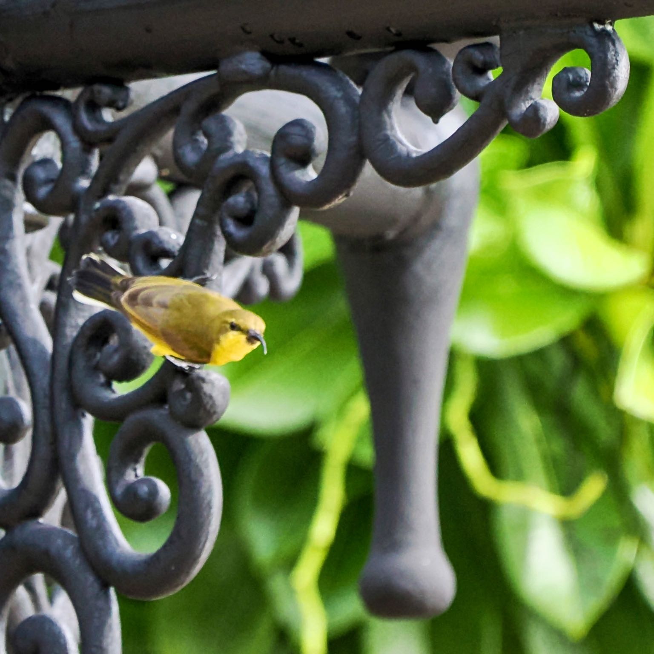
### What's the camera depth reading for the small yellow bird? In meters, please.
about 0.871 metres

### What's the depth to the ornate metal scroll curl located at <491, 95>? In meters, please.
about 0.804 metres

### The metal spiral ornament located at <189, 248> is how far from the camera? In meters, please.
about 0.889 metres

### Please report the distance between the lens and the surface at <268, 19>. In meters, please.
about 0.860 metres

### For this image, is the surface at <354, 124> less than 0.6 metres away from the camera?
no

